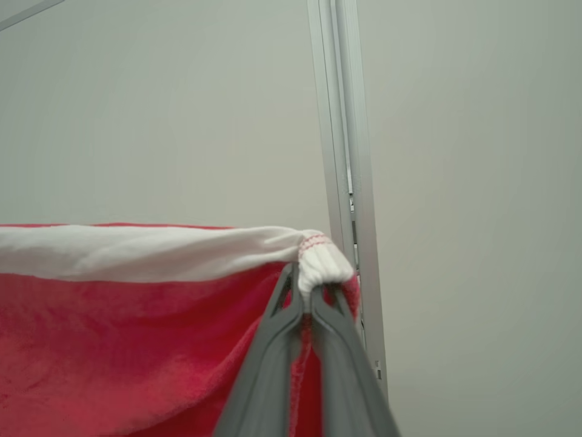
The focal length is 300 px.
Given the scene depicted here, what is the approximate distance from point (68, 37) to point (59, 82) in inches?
3.47

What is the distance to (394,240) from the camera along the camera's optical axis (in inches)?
18.47

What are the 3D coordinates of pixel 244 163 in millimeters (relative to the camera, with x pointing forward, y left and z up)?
(540, 82, 96)

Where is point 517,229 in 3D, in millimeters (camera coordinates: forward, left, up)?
(407, -321, -15)

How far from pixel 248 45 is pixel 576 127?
0.487 meters

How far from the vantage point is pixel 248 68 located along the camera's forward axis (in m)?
0.513

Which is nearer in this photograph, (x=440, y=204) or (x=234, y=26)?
(x=440, y=204)

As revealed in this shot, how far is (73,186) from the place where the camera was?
2.226 feet

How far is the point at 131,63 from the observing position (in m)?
0.579

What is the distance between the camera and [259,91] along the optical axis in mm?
513

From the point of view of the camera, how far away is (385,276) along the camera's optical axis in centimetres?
47.6

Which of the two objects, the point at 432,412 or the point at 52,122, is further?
the point at 52,122

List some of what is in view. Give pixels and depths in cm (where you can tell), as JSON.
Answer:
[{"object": "vertical metal post", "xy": [345, 151], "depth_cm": 47.9}, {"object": "white band", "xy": [96, 252]}]

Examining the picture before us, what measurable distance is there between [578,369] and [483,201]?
0.278 meters

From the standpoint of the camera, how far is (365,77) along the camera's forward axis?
0.454 m

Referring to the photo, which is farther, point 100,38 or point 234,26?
point 100,38

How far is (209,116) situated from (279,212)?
210mm

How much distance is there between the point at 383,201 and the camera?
0.470 m
